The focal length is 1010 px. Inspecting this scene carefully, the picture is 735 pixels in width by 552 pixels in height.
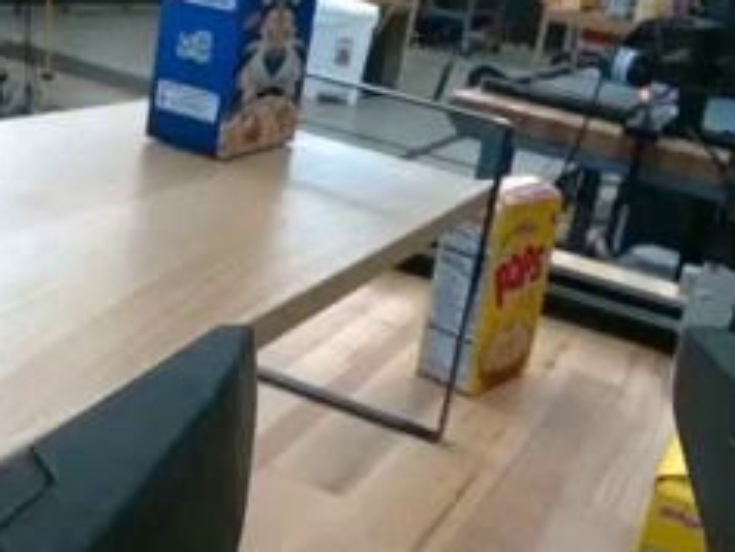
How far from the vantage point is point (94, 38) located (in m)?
5.118

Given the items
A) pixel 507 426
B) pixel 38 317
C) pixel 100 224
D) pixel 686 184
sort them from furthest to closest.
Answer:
pixel 686 184 → pixel 507 426 → pixel 100 224 → pixel 38 317

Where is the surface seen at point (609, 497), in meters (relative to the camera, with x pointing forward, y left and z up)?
(0.534, -0.127, -0.115)

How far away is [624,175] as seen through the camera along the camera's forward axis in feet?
5.856

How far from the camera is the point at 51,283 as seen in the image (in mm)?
290

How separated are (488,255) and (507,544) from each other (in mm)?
173

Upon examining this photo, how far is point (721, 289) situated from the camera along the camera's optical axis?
31.86 inches

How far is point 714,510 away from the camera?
0.098 m

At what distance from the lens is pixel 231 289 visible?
31.2 centimetres

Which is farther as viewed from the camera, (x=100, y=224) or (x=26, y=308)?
(x=100, y=224)

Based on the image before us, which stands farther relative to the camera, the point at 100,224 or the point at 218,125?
the point at 218,125

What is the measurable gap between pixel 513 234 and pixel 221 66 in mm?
229

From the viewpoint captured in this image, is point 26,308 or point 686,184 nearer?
point 26,308

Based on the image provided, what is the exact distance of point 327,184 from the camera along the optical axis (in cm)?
45.3

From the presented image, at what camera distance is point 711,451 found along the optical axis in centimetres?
9.8

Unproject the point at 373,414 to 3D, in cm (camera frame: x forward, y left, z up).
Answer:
(57.3, -0.4, -7.6)

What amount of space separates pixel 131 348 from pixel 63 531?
200 mm

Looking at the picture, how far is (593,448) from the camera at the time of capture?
1.920ft

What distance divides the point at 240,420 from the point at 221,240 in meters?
0.263

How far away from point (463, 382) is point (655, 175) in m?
1.249

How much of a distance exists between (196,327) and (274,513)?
0.212m

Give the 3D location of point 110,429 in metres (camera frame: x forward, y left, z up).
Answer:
(0.080, 0.020, -0.012)

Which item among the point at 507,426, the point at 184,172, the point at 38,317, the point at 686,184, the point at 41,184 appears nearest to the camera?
the point at 38,317
